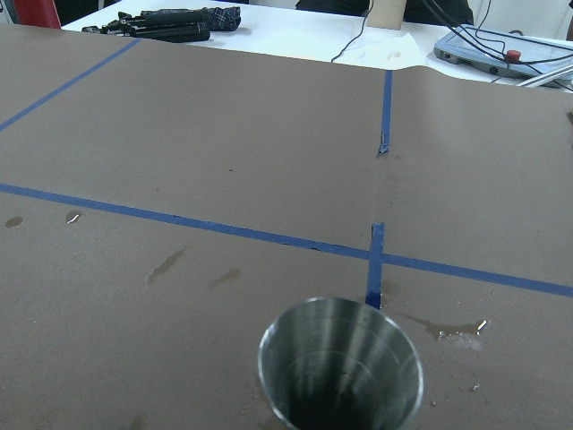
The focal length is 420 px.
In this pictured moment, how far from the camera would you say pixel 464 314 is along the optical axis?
28.2 cm

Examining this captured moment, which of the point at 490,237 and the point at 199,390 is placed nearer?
the point at 199,390

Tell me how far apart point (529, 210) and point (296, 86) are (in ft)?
1.071

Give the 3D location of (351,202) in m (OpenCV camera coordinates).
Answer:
(0.058, -0.013, 0.373)

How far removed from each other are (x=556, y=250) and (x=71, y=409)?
36.1cm

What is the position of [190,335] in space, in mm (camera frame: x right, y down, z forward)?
(-60, 74, 260)

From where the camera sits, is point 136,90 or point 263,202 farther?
point 136,90

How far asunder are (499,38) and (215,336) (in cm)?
105.9

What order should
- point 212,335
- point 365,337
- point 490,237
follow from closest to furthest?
point 365,337, point 212,335, point 490,237

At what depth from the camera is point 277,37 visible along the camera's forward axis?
103.8 centimetres

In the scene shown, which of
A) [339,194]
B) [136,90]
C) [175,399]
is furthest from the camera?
[136,90]

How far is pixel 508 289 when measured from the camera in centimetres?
30.2

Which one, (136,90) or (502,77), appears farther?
(502,77)

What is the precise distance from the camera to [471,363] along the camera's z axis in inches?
10.01

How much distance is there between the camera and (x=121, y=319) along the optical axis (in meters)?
0.267

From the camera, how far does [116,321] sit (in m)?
0.266

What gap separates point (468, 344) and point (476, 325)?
0.018m

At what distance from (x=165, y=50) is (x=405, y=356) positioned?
2.086ft

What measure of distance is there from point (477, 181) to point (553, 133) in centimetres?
17.0

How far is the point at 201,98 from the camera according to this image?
1.714 feet

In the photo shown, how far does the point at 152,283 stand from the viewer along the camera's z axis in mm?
291

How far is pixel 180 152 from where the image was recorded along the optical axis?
0.422m

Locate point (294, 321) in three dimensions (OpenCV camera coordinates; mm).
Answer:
(2, 35, 141)
